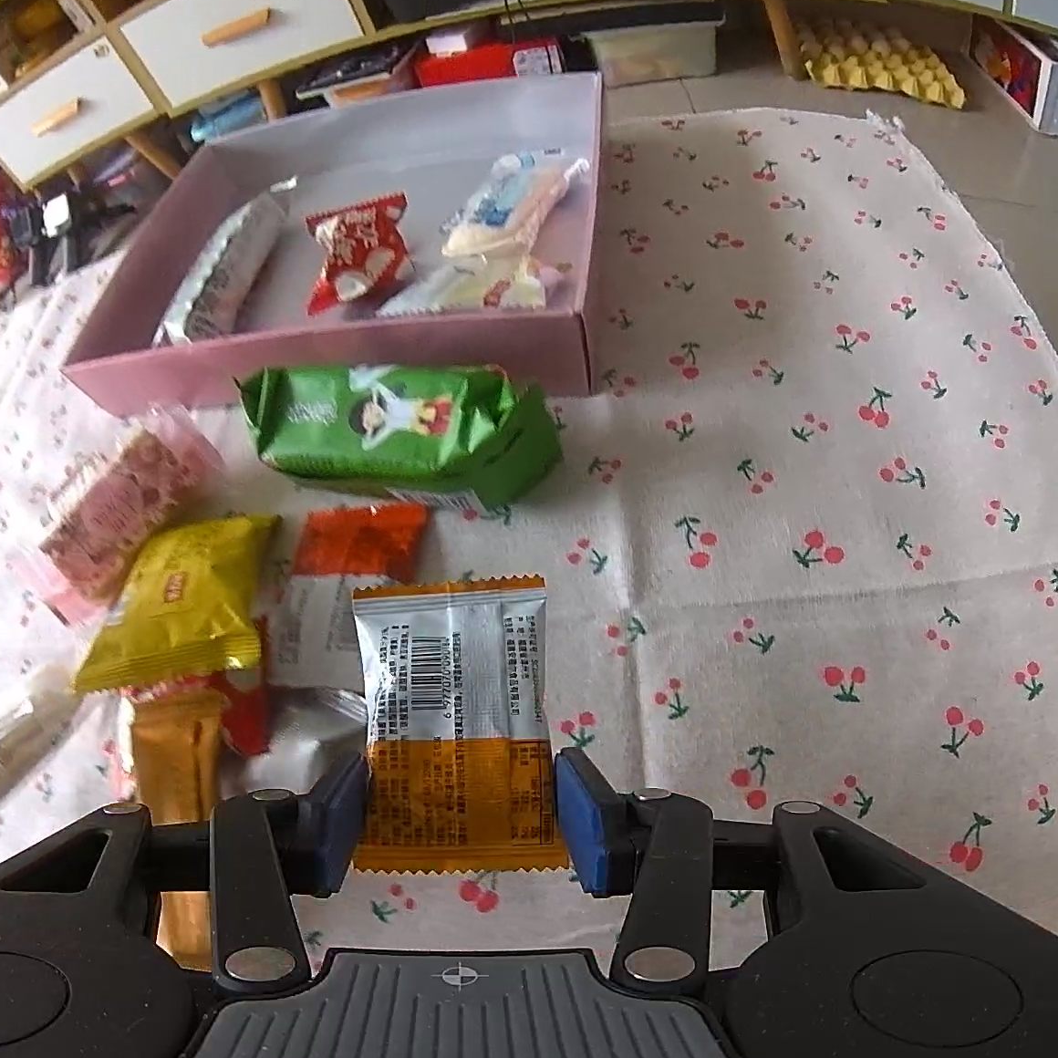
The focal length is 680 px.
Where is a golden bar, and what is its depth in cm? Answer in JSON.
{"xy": [182, 775], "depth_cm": 19.9}
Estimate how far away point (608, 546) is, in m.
0.217
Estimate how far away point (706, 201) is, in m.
0.267
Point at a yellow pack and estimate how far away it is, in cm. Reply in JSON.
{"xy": [187, 602], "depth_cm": 21.4}
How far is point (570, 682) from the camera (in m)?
0.204
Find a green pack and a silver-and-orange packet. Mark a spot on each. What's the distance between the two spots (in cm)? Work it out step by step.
Green pack: at (401, 429), depth ≈ 20.2 cm
Silver-and-orange packet: at (451, 693), depth ≈ 13.7 cm
Gap in the image plane ≈ 7.3 cm
Depth gap = 20.2 - 13.7 = 6.5 cm
Total distance = √(gap in the image plane² + depth gap²) = √(7.3² + 6.5²) = 9.8 cm
